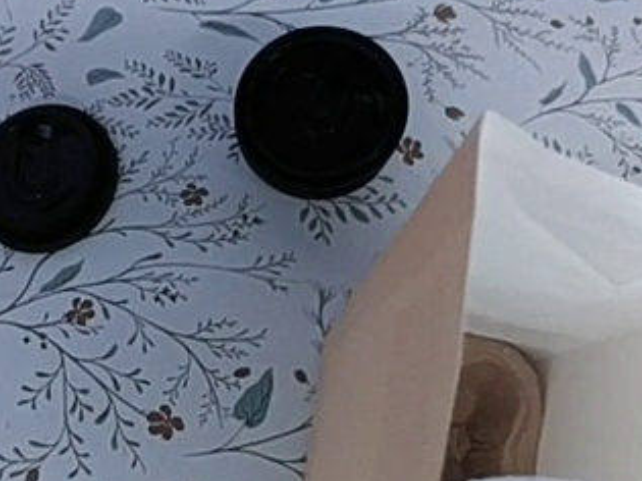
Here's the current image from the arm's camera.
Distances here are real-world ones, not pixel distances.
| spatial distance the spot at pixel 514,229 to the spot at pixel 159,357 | 10.1 inches |
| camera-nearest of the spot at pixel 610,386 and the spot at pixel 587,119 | the spot at pixel 610,386 |
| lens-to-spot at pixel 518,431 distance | 12.4 inches |
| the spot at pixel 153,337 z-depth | 14.3 inches |
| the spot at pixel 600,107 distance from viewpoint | 16.8 inches |
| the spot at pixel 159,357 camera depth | 14.1 inches |
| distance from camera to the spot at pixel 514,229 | 5.8 inches |
